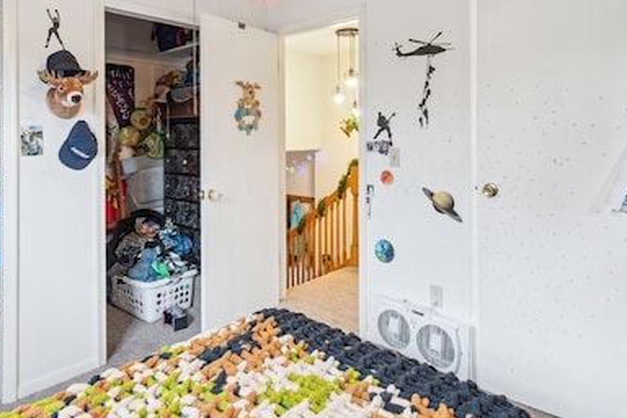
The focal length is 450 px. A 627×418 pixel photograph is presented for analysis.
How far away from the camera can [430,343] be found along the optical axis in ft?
8.47

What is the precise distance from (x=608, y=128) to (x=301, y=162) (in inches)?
146

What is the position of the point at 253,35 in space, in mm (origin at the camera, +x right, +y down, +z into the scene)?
(-414, -1192, 2927)

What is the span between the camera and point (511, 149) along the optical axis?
7.40ft

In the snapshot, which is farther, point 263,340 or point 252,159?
point 252,159

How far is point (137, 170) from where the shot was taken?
3.54 meters

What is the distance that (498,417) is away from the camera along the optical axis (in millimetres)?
1224

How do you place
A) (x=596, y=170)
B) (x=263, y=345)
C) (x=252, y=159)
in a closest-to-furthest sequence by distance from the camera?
1. (x=263, y=345)
2. (x=596, y=170)
3. (x=252, y=159)

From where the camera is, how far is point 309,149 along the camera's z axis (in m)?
5.04

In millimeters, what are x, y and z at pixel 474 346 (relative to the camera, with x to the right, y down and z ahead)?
(806, 692, 2482)

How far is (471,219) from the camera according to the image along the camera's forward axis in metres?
2.42

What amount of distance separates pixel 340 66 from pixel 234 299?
3.22 meters

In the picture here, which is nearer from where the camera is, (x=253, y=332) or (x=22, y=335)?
(x=253, y=332)

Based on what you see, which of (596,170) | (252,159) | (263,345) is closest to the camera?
(263,345)

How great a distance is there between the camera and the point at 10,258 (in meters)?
2.07

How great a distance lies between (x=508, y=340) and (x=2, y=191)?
8.42ft

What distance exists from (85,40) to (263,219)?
1609 mm

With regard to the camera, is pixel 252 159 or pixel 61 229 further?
pixel 252 159

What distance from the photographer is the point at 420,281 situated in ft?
8.70

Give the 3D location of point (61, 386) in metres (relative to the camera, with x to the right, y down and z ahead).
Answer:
(-1.33, 0.92, 2.32)

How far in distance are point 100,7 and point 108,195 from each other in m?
1.53

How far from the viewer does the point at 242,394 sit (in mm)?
1246

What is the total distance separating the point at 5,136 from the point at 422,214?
7.18 ft
